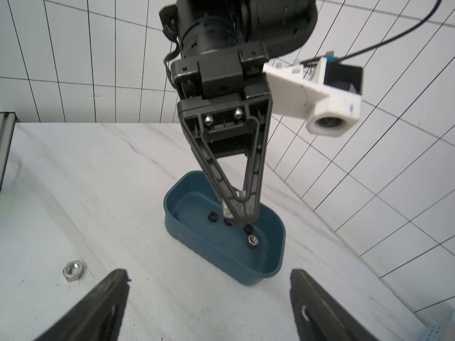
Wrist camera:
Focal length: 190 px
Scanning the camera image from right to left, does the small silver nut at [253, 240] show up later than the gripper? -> no
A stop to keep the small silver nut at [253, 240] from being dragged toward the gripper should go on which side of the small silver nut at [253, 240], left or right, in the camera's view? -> left
